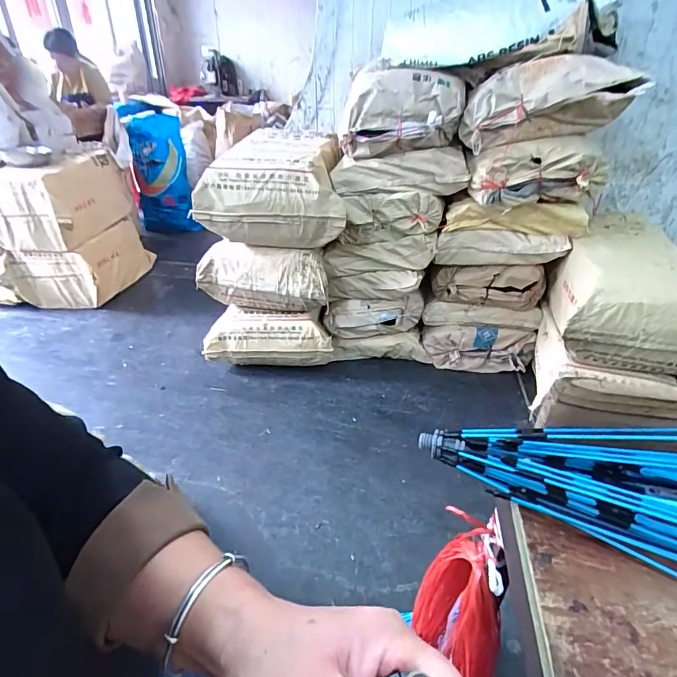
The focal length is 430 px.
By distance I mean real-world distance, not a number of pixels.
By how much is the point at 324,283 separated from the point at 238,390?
58.1 cm

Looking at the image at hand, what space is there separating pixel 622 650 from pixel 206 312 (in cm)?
269.0

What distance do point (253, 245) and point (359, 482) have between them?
966 mm

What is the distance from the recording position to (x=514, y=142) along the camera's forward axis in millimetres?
1401

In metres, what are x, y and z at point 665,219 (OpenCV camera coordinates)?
(1.438, -0.524, 1.894)

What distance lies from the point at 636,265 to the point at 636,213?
29.76 inches

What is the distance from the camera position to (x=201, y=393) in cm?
177.7

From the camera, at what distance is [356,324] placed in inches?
72.41

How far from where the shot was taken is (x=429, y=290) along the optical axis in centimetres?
183.4

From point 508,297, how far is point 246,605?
5.514 ft

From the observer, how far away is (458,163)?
149.2 centimetres

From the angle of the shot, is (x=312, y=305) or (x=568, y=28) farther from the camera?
(x=312, y=305)

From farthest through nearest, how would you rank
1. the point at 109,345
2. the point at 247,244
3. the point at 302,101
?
the point at 109,345 → the point at 302,101 → the point at 247,244

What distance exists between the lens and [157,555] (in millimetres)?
240

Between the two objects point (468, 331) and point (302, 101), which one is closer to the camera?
point (468, 331)

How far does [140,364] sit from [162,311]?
2.229 ft

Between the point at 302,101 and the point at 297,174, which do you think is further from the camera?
the point at 302,101

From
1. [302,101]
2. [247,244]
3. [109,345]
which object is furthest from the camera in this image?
[109,345]

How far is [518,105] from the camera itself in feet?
4.394

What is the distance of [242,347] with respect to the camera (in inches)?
71.45

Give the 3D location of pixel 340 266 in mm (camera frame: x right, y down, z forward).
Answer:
(7, -298, 1785)

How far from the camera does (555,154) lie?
138.6 centimetres

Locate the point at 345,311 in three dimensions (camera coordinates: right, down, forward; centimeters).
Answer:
(3.1, -11.8, 184.5)
